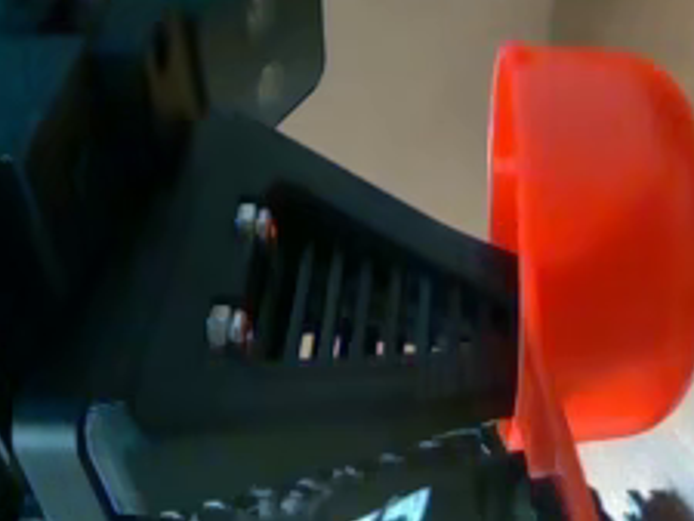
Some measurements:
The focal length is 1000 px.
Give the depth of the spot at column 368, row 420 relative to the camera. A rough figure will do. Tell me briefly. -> About 6 inches.
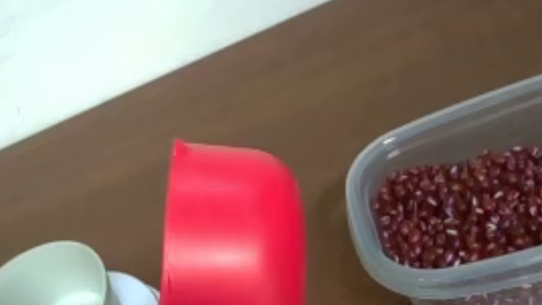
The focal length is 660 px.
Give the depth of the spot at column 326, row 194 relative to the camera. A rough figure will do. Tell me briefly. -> About 19 inches.
